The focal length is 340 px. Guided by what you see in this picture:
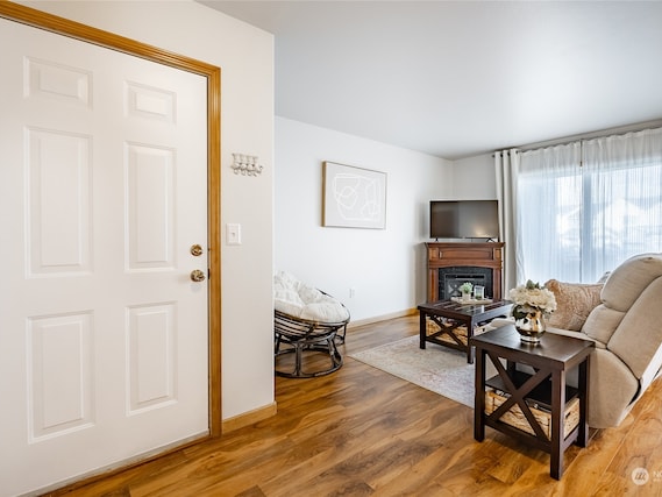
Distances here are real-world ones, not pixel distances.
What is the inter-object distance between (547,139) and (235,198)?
4.32 meters

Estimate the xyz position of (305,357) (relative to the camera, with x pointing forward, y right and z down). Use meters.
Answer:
(3.26, -0.24, 1.05)

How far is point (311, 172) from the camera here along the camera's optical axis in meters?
3.94

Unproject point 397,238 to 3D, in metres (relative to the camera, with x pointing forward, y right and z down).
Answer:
(4.87, 0.98, -0.15)

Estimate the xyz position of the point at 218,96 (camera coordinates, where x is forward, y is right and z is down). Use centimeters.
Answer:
(191, -63, -85)

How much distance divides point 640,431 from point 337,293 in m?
2.91

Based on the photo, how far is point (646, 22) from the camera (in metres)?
1.95

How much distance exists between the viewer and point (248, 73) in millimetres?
2041

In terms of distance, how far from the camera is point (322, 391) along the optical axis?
2.52m

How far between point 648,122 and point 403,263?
3271mm

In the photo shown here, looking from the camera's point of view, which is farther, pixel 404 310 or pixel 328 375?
pixel 404 310

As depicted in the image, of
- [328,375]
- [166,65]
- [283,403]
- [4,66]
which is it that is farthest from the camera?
[328,375]

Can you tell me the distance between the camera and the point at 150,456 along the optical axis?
1766 millimetres

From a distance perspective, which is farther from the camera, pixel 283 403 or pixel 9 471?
pixel 283 403

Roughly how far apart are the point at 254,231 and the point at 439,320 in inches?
85.4

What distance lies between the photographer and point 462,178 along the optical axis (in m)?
5.52

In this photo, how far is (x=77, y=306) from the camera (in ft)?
5.20

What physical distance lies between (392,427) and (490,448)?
21.5 inches

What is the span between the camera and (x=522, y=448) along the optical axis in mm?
1787

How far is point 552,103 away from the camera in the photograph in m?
3.17

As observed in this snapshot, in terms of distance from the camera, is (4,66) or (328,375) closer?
(4,66)

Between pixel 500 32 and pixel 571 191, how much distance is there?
3011mm

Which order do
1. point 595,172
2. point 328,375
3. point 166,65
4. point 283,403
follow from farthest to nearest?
1. point 595,172
2. point 328,375
3. point 283,403
4. point 166,65
